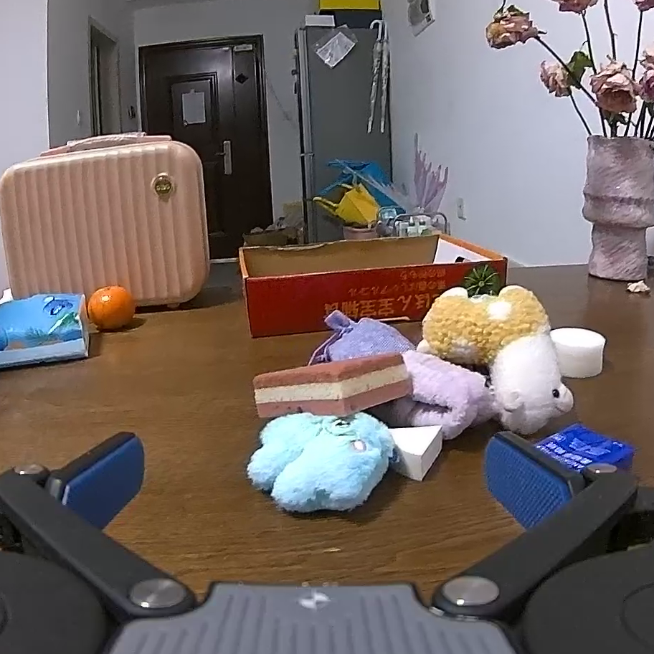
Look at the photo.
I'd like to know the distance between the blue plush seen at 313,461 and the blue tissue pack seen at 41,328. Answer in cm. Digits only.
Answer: 38.4
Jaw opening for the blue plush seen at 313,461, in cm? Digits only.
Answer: 8.5
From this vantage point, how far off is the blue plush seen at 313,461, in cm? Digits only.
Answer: 30.2
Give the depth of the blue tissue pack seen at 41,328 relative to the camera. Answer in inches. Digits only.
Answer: 21.1
